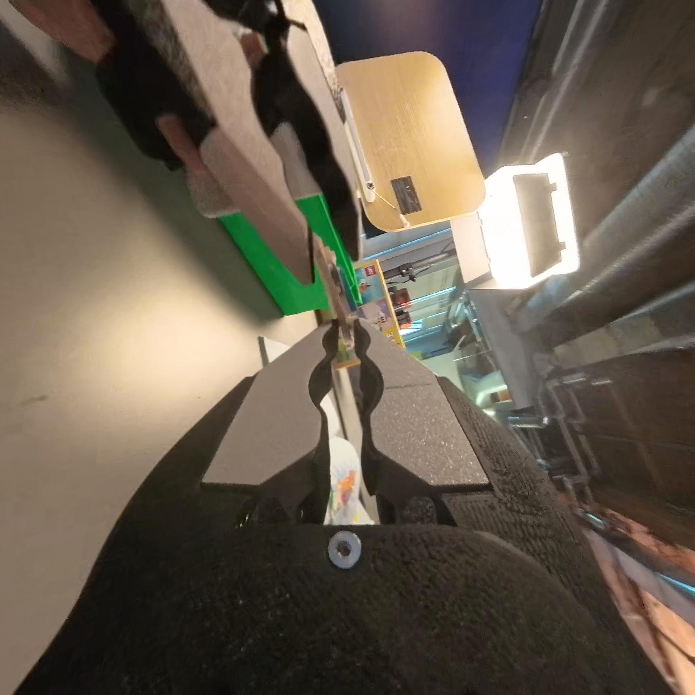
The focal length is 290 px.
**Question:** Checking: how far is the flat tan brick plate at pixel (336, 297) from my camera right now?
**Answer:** Depth: 133 millimeters.

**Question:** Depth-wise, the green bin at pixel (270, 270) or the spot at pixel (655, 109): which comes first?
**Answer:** That's the green bin at pixel (270, 270).

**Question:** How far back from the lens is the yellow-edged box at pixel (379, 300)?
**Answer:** About 577 millimeters from the camera.

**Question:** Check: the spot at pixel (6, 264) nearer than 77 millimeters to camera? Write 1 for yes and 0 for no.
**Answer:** 0

